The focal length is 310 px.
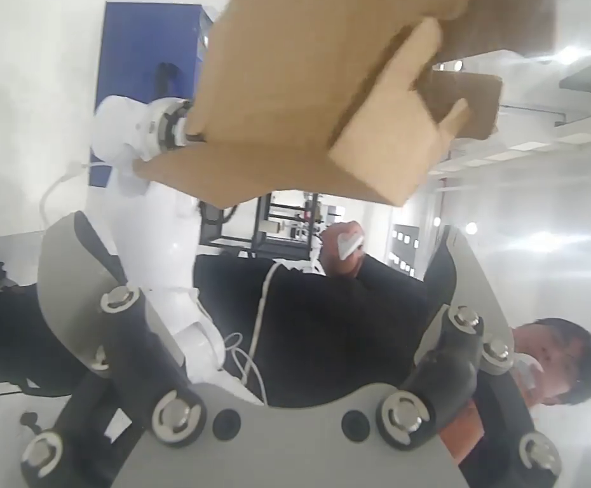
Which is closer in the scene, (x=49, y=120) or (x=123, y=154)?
(x=123, y=154)

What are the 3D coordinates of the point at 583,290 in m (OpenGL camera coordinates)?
(4.299, -0.715, -4.408)

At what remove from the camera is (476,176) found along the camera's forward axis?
6400mm

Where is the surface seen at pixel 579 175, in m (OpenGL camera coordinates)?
(4.800, 1.137, -4.832)

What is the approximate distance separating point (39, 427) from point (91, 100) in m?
1.481

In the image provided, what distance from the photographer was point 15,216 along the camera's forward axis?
43.2 cm

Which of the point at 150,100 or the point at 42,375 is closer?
the point at 150,100

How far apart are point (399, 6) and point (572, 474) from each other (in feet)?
18.310

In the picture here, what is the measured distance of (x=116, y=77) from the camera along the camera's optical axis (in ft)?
1.886

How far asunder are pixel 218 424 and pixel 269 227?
78.61 inches

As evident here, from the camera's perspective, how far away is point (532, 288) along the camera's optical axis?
16.581 feet

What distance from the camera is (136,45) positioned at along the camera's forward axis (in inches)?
22.67

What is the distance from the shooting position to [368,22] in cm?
9.2

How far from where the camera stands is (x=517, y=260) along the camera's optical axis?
540.0cm

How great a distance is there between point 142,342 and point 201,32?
735mm

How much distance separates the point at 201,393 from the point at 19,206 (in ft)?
1.809

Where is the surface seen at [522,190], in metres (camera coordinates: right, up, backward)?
(4.366, 1.007, -5.681)

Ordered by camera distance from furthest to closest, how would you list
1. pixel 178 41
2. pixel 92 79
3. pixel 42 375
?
pixel 42 375 > pixel 178 41 > pixel 92 79

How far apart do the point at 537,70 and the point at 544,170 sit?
182.3 cm

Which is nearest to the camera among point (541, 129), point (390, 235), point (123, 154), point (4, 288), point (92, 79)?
point (123, 154)

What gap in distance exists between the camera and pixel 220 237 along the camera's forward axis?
226.4cm

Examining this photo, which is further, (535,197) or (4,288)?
(535,197)

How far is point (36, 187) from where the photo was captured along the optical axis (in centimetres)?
45.9
